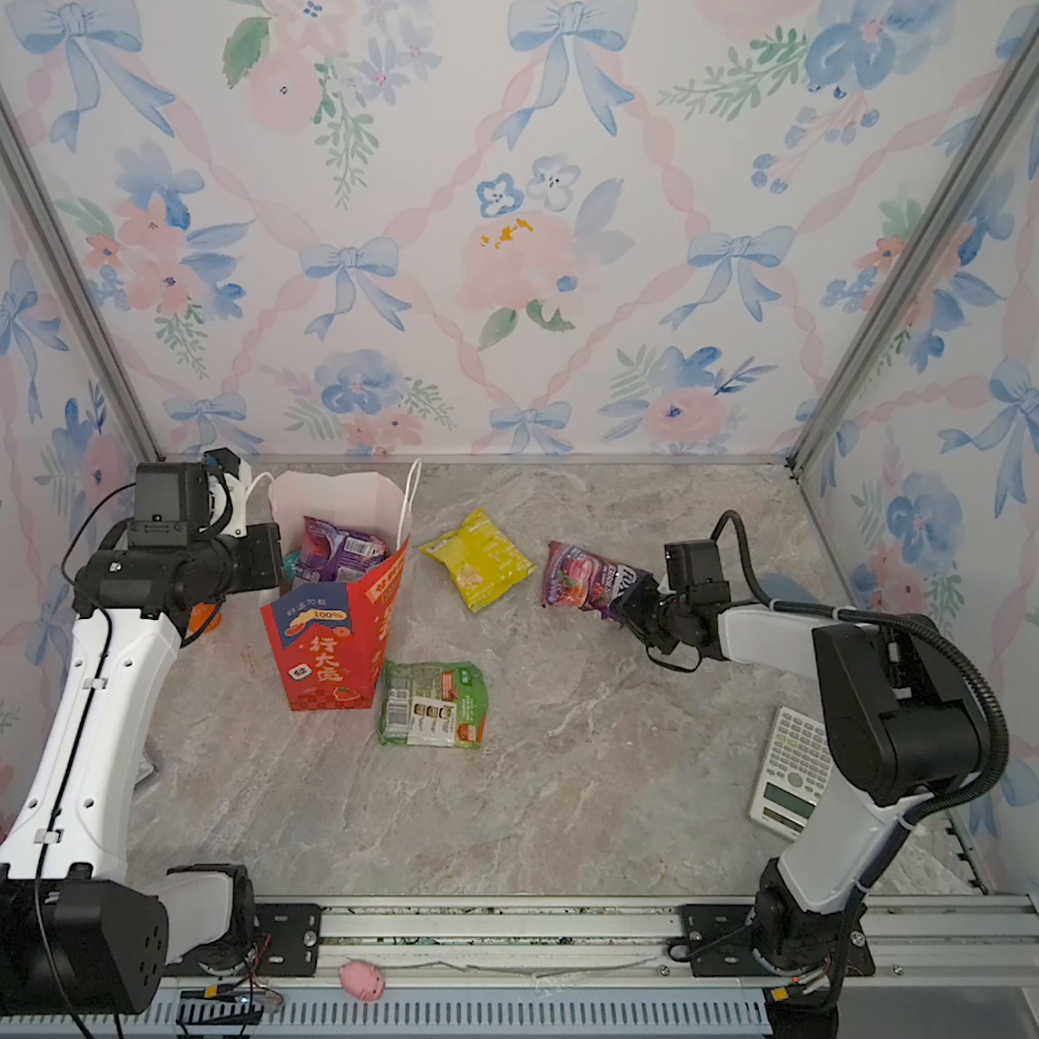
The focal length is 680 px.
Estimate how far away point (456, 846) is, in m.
0.824
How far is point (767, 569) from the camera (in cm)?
108.4
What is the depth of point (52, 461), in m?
0.964
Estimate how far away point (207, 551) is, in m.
0.619
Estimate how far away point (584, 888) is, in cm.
79.4
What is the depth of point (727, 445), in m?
1.257
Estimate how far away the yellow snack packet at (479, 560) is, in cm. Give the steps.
Real size ≈ 12.7 cm
Edge pixels: (453, 529), (505, 590)
Apparent size = √((505 - 453)² + (590 - 529)²) = 80 px
Depth = focal length · real size / apparent size = 680 · 12.7 / 80 = 108.0 cm
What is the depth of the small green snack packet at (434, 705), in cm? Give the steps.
Real size ≈ 11.8 cm
Edge pixels: (434, 662), (434, 748)
Apparent size = 748 - 662 = 86 px
Depth = focal length · real size / apparent size = 680 · 11.8 / 86 = 93.3 cm
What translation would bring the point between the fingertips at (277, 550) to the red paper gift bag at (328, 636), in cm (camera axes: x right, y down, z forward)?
5.4, 10.5, 3.2
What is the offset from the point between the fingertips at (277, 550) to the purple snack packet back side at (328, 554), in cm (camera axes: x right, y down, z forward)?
4.6, 0.8, 8.5
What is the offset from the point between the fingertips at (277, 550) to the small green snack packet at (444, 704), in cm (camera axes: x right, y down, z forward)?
19.4, 21.7, 15.0
